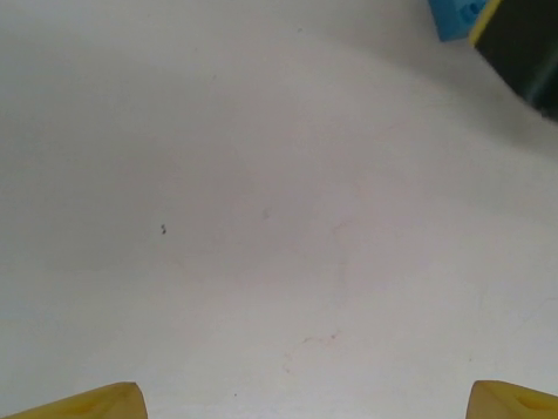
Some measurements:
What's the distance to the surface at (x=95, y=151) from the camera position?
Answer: ~20.7 cm
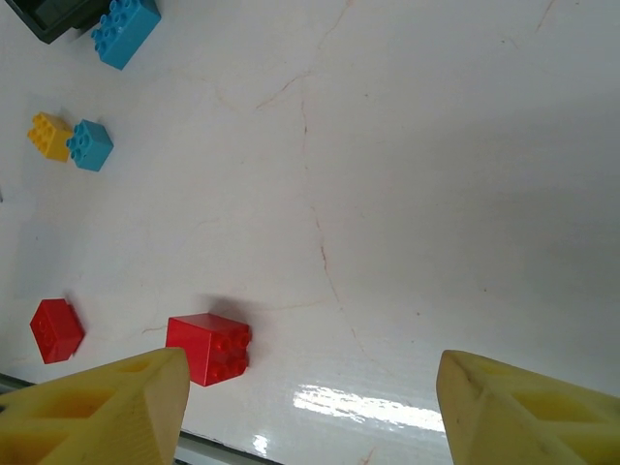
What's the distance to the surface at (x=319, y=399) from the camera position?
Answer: ~20.7 cm
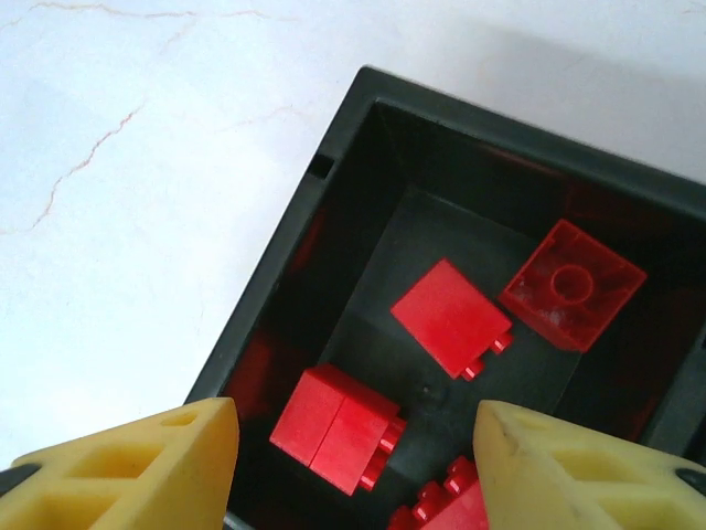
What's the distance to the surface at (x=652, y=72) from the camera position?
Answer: ~18.5 cm
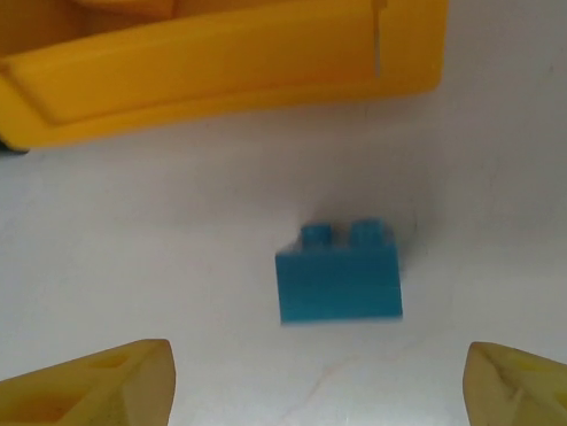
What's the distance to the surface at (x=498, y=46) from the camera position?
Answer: ~13.0 cm
